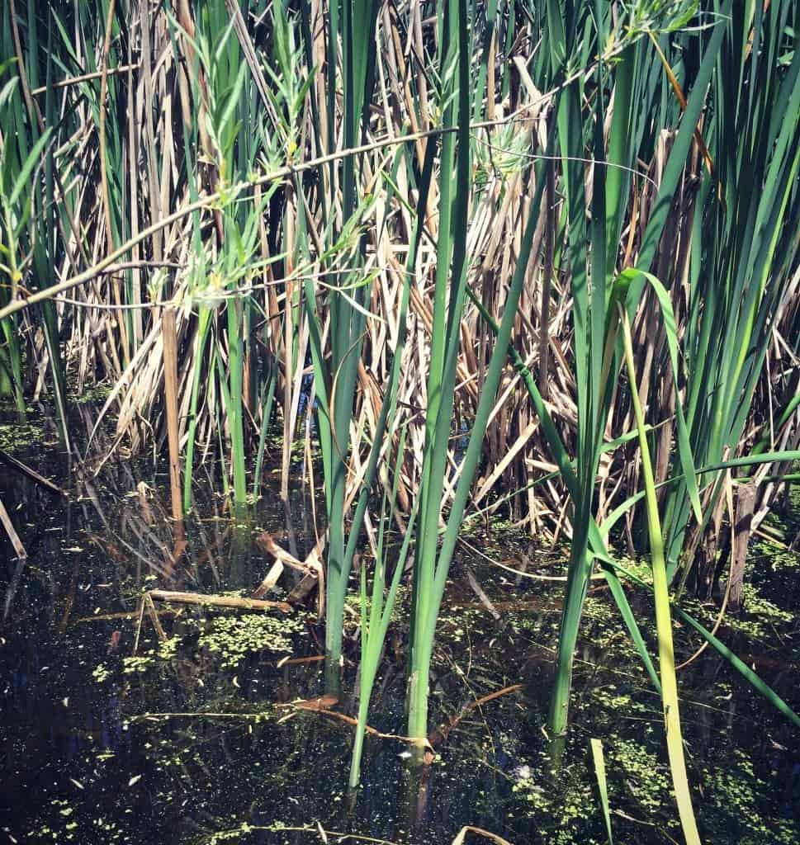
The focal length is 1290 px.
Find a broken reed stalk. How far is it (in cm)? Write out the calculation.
Position in the image: (172, 414)
Edges: (168, 308), (178, 537)
Span in pixels = √((178 - 168)² + (537 - 308)²) = 229 px
True span ≈ 39.8 cm
Distance = focal length × true span / span in pixels = 1290 × 39.8 / 229 = 224.2 cm
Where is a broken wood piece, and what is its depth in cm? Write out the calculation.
Position in the image: (217, 600)
Edges: (146, 593), (290, 606)
Span in pixels = √((290 - 146)² + (606 - 593)²) = 145 px
True span ≈ 22.1 cm
Distance = focal length × true span / span in pixels = 1290 × 22.1 / 145 = 196.6 cm
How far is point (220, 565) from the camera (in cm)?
212.9
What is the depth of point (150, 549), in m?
2.182
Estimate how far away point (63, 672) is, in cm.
180.1
